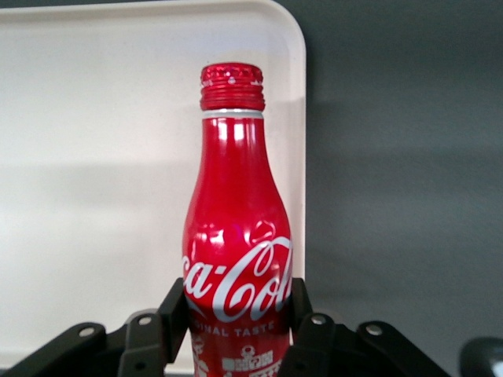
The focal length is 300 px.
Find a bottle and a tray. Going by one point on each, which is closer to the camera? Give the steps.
Bottle: pixel (236, 232), depth ~ 12.1 cm
Tray: pixel (100, 113), depth ~ 22.1 cm
Depths: 12.1 < 22.1
Closer: bottle
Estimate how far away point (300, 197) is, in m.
0.22
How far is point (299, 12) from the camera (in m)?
0.20
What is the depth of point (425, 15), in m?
0.20
